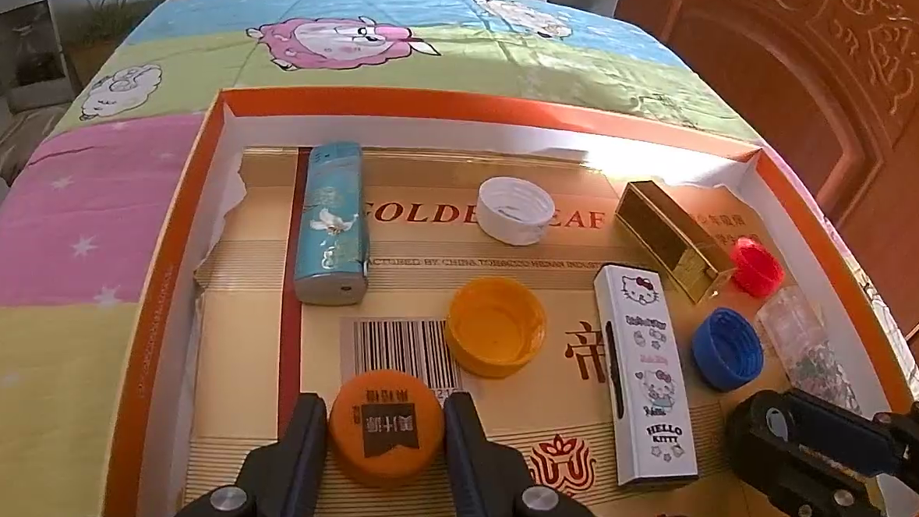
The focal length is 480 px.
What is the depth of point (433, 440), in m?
0.113
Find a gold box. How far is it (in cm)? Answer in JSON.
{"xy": [689, 254], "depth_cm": 16.5}
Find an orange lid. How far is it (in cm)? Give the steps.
Position in the image: (386, 423)
Edge pixels: (333, 445), (441, 409)
Apparent size = √((441 - 333)² + (445 - 409)²) = 114 px
Physical size ≈ 2.8 cm
Depth = focal length × physical size / apparent size = 480 × 2.8 / 114 = 11.8 cm
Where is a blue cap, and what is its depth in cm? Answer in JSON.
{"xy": [728, 356], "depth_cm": 14.4}
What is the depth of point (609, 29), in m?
0.422
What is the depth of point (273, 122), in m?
0.196
